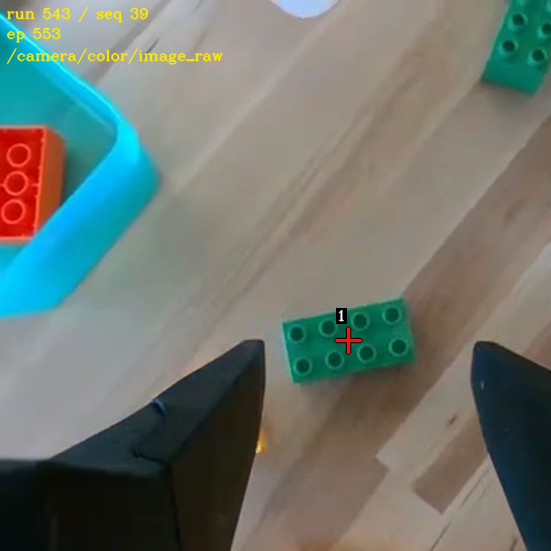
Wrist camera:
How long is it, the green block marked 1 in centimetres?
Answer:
6.3 centimetres
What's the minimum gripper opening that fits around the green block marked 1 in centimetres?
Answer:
3.2 centimetres
